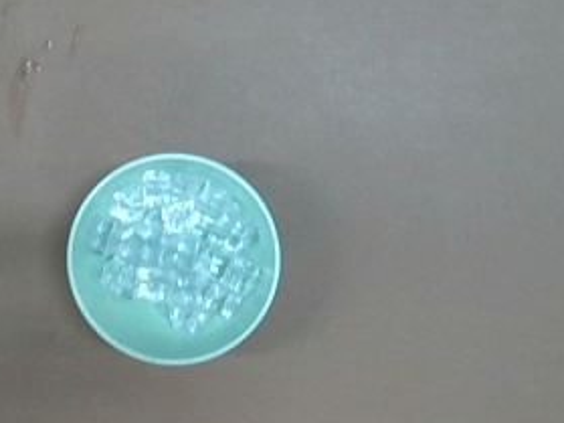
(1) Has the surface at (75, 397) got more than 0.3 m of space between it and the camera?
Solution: yes
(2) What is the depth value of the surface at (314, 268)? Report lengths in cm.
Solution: 55.1 cm
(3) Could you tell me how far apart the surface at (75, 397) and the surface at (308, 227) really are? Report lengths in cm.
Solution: 20.6 cm
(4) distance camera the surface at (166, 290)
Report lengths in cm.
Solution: 52.1 cm
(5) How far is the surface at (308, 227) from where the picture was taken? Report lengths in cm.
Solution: 54.8 cm
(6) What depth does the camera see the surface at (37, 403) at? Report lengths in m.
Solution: 0.544 m
